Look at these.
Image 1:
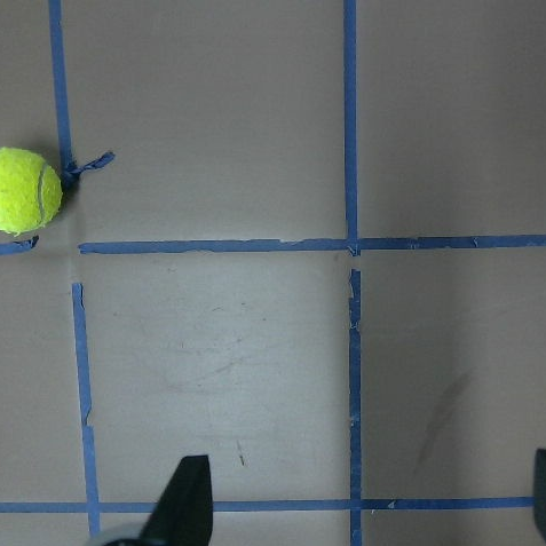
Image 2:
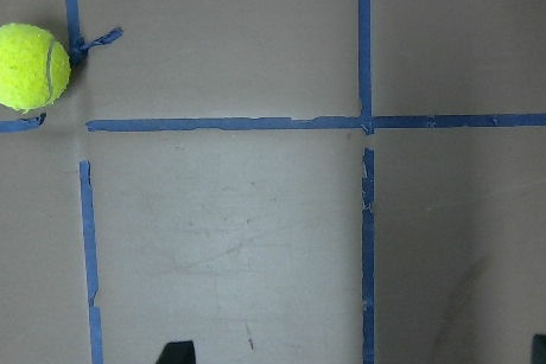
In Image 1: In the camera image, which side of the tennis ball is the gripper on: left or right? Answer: right
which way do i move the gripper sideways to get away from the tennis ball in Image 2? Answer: right
